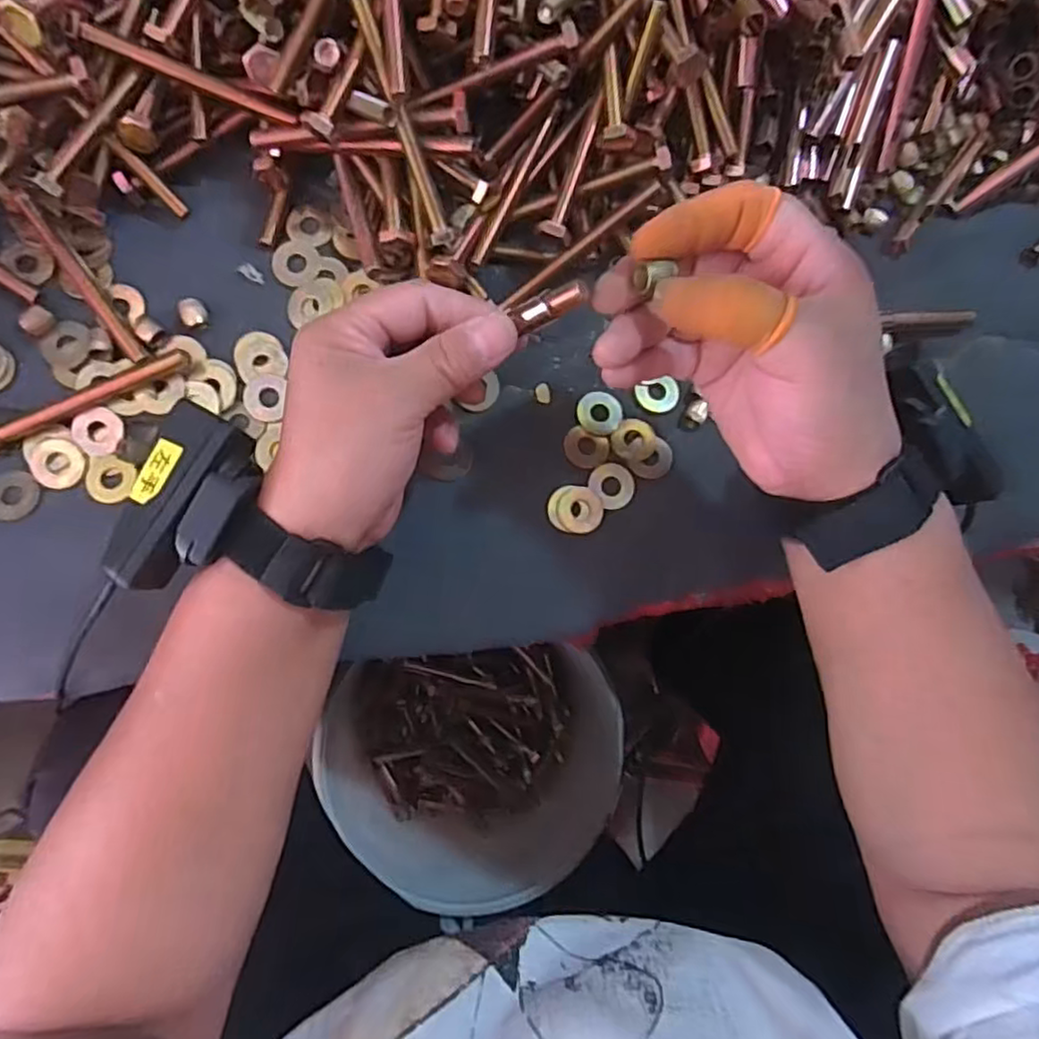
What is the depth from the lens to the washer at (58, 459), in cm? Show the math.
Opposite edges: (25, 460), (86, 460)
Physical span across the line of sight ≈ 3.0 cm
Apparent span = 86 - 25 = 61 px
Focal length ≈ 670 px
Distance from the camera = focal length * physical span / apparent span = 670 * 3.0 / 61 = 33.0 cm
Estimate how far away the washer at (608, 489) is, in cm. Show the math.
Opposite edges: (598, 466), (627, 505)
Physical span across the line of sight ≈ 2.6 cm
Apparent span = sqrt((627 - 598)^2 + (505 - 466)^2) = 49 px
Distance from the camera = focal length * physical span / apparent span = 670 * 2.6 / 49 = 35.6 cm
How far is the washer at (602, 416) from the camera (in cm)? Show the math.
Opposite edges: (575, 413), (623, 413)
Physical span across the line of sight ≈ 2.6 cm
Apparent span = 623 - 575 = 48 px
Distance from the camera = focal length * physical span / apparent span = 670 * 2.6 / 48 = 36.3 cm
